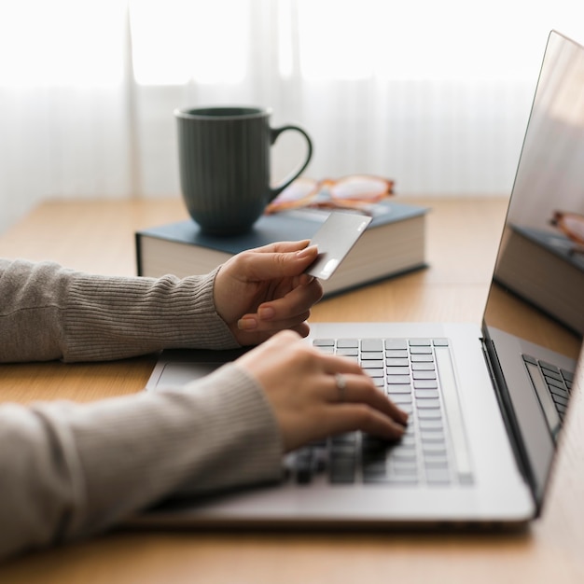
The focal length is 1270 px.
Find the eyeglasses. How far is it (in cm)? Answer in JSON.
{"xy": [333, 193], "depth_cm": 122.1}
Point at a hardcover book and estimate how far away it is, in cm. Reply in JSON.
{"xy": [356, 268], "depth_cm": 110.8}
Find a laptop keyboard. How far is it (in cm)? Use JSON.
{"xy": [422, 430], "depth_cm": 81.2}
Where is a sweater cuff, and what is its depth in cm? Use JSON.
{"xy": [141, 317], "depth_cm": 94.8}
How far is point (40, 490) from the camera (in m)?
0.71
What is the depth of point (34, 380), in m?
0.93
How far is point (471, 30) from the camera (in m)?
1.51
